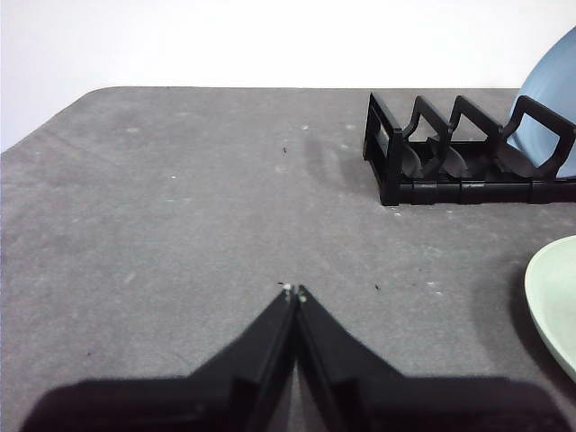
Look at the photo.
distance camera the point at [308, 177]
A) 87.1 cm B) 45.3 cm
Answer:
B) 45.3 cm
How far is it from the point at [427, 265] over to the point at [308, 177]?
A) 4.6 cm B) 17.6 cm C) 7.2 cm D) 11.3 cm
Answer:
B) 17.6 cm
How far into the scene is the point at [302, 237], counting from the camera?
A) 19.8 cm B) 35.8 cm
Answer:
B) 35.8 cm
How far into the scene is the point at [420, 193], counting from the camera?
A) 17.1 cm B) 40.4 cm C) 26.3 cm
Answer:
B) 40.4 cm
Which would the camera see as farther away: the point at [508, 181] or the point at [427, 265]?
A) the point at [427, 265] B) the point at [508, 181]
Answer:
B) the point at [508, 181]
Could you estimate how far the point at [256, 193] is from the camera?
A) 87.4 cm B) 42.0 cm C) 20.2 cm
Answer:
B) 42.0 cm
Range to the point at [561, 139]?
A) 63.5 cm B) 39.6 cm
Answer:
B) 39.6 cm
